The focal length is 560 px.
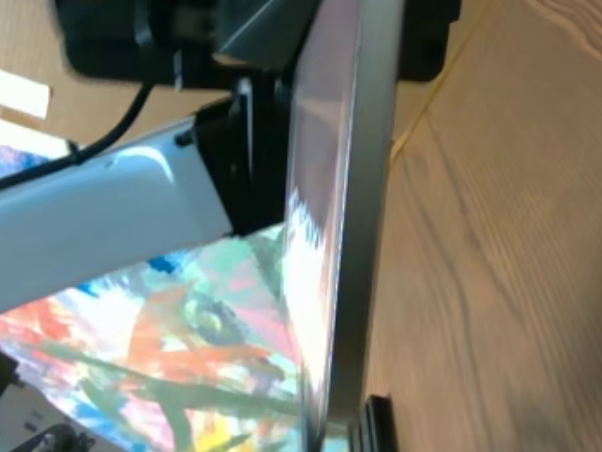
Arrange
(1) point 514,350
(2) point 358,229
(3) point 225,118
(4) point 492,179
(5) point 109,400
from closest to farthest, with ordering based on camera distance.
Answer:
(2) point 358,229 < (3) point 225,118 < (1) point 514,350 < (4) point 492,179 < (5) point 109,400

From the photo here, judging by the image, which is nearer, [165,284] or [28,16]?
[28,16]

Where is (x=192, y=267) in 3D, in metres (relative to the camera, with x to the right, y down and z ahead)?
(-0.184, 0.073, 0.992)

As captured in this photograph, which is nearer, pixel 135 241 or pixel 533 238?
pixel 135 241

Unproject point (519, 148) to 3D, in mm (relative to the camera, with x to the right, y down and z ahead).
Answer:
(210, -74, 523)

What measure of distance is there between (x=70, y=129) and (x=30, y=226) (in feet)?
2.032

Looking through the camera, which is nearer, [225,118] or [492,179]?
[225,118]

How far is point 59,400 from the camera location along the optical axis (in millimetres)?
1204

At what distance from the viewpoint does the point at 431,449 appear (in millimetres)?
492

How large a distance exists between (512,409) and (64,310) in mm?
874

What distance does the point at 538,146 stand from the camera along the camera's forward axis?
493mm

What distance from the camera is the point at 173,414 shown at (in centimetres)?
123.1

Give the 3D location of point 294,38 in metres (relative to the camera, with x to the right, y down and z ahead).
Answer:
(-0.001, -0.050, 0.153)

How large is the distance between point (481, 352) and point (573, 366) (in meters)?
0.110

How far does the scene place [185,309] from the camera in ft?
3.431

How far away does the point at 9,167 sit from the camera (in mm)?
877

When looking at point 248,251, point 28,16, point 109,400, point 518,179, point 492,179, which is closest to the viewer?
point 518,179

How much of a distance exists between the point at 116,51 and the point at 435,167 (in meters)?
0.509

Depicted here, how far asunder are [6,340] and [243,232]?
3.300 ft

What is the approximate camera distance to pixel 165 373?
115.1 cm

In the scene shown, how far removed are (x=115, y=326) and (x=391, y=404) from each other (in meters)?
0.659

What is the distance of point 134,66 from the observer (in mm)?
251

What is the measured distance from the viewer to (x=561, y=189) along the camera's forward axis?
0.441 metres
